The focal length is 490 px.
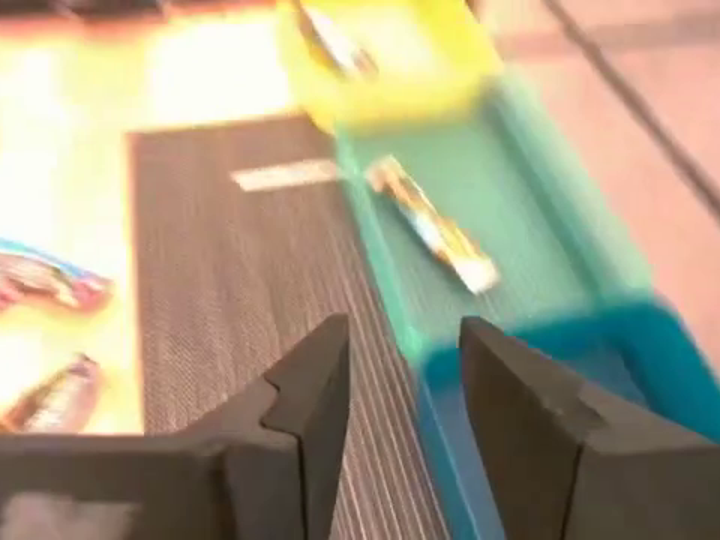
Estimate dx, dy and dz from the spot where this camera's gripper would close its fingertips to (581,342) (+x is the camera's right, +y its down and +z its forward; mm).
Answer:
(156, 36, 252)

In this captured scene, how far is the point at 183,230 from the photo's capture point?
0.412 m

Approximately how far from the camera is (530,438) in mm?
73

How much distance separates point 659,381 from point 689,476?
35.5cm

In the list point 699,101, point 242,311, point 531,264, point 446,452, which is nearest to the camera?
point 446,452

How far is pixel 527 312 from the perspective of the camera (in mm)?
391

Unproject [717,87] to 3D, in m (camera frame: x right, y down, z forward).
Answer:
(1.464, -0.746, 1.955)

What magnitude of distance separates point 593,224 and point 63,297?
16.08 inches

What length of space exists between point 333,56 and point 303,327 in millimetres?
309

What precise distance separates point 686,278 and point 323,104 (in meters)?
1.423

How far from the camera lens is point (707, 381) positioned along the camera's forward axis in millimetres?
306

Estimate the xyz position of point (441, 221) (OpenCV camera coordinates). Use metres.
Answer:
(0.070, -0.042, 0.412)

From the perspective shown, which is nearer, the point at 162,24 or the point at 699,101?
the point at 162,24

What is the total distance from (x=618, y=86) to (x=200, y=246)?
202.3 cm

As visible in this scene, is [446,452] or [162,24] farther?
[162,24]

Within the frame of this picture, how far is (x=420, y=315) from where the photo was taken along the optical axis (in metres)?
0.384

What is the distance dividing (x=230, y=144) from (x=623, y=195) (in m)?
1.504

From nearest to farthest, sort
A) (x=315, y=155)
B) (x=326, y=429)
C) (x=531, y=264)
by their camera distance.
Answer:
(x=326, y=429), (x=531, y=264), (x=315, y=155)

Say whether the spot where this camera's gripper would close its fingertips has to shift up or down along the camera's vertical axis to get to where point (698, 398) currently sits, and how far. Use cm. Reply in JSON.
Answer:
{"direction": "down", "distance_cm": 6.6}

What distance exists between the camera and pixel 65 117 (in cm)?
47.1

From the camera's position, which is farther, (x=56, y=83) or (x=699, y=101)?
(x=699, y=101)

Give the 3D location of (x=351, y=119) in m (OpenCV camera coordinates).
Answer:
(-0.008, -0.144, 0.460)

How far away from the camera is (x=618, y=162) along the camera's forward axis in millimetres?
1672

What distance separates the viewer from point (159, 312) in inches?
14.60

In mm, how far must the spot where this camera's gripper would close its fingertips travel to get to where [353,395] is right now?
251

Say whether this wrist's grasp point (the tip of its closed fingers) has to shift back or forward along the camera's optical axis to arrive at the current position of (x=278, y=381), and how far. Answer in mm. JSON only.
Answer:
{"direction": "back", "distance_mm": 35}

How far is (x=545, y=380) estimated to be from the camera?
0.075m
